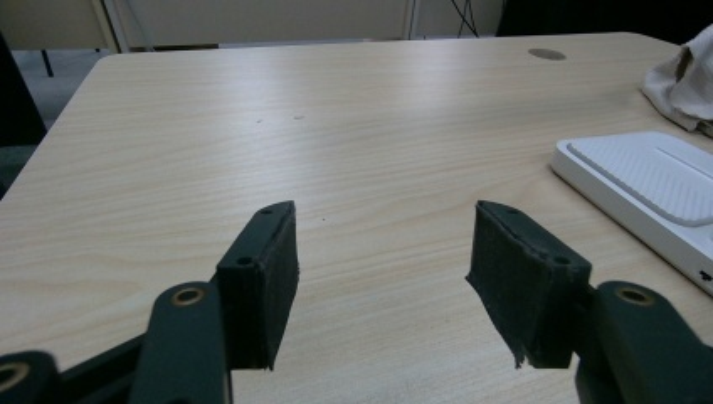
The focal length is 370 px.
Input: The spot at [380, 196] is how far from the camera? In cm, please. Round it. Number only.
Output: 23
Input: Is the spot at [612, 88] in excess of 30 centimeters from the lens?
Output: Yes
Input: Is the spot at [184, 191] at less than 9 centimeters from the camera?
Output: No
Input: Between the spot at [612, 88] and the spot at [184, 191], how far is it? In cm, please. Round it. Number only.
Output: 45
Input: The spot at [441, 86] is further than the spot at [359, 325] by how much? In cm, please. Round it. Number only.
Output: 22
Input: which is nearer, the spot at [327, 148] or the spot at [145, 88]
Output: spot at [327, 148]
